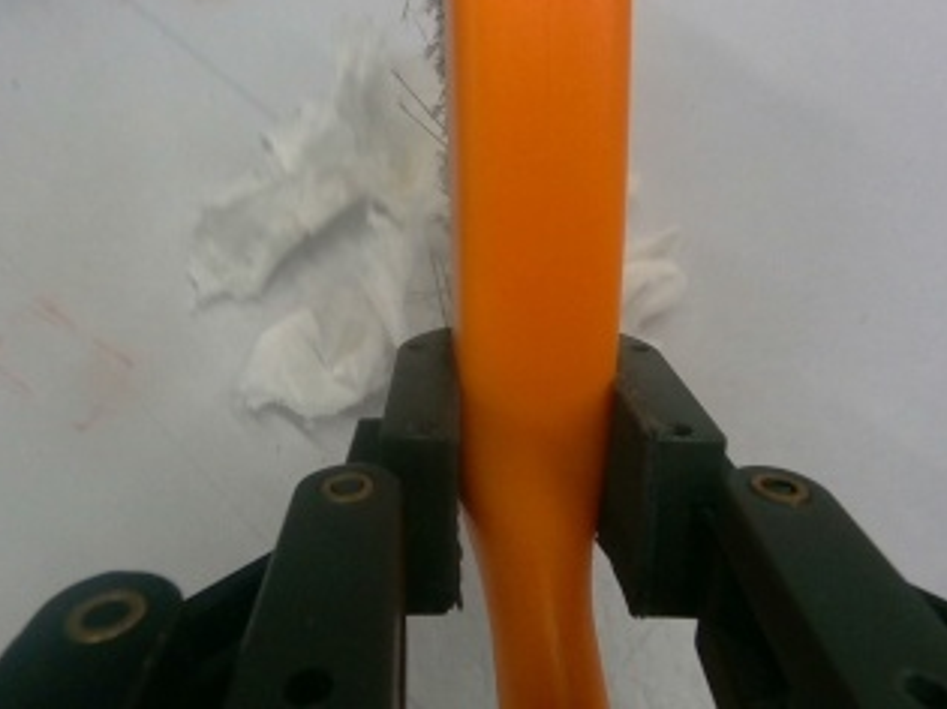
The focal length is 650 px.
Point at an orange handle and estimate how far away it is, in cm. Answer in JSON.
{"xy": [539, 40], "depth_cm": 7.8}
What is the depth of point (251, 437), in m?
0.179
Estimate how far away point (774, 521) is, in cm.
6.6
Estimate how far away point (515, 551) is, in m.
0.093
